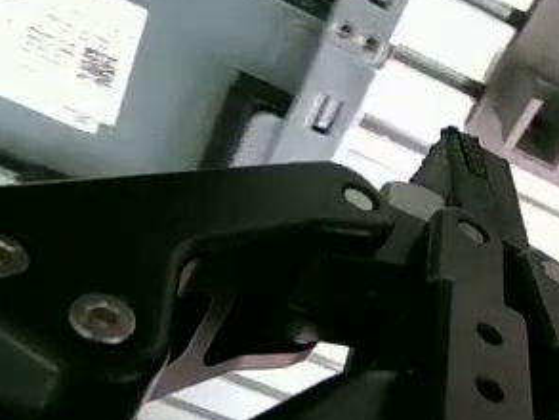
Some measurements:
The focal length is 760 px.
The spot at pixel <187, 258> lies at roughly 94 mm from the camera.
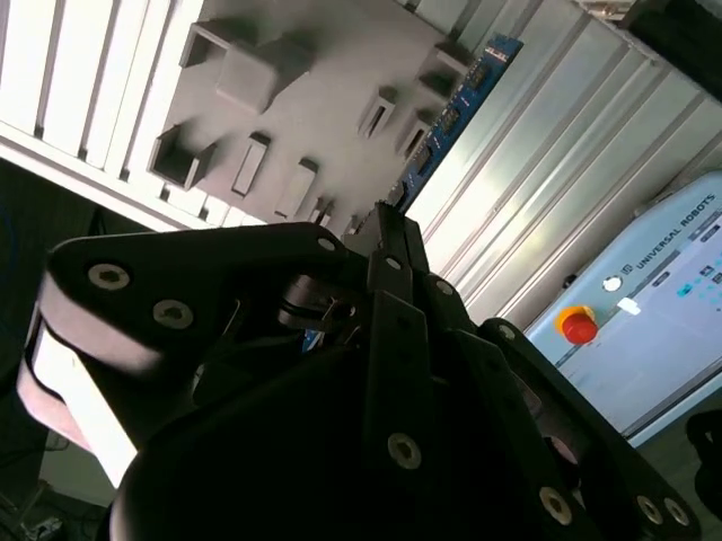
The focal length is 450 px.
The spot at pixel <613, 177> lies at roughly 401 mm from the camera.
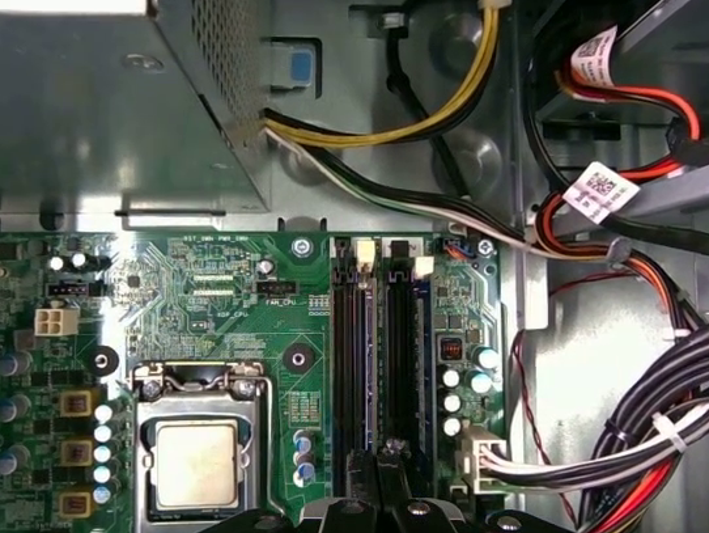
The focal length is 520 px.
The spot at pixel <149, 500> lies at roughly 191 mm from the camera.
